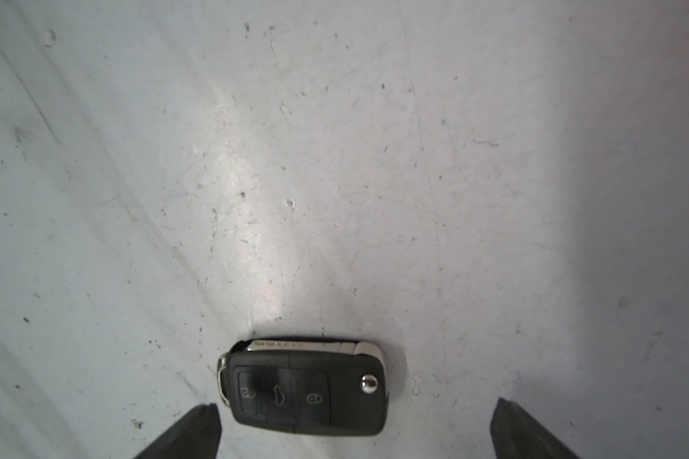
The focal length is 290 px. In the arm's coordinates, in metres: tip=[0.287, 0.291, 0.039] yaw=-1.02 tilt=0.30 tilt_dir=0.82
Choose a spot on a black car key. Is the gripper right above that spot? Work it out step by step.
Black car key: at (302, 386)
Going straight down, the gripper lands at: (355, 401)
Offset right in the picture ≈ -0.020 m
Offset up in the picture ≈ 0.004 m
Picture right, in the arm's axes = (cos(yaw), sin(yaw)) = (cos(-1.02), sin(-1.02)) = (0.523, -0.852)
Picture up, in the arm's axes = (-sin(yaw), cos(yaw)) = (0.852, 0.523)
Move = offset right · picture right + offset up · picture up = -0.020 · (0.523, -0.852) + 0.004 · (0.852, 0.523) = (-0.007, 0.019) m
New position = tip + move = (0.287, 0.291) + (-0.007, 0.019) = (0.280, 0.310) m
Length of the move = √((-0.007)² + 0.019²) = 0.02025 m
Lined up (within 0.02 m)? 0.02025 ≥ 0.02, so no
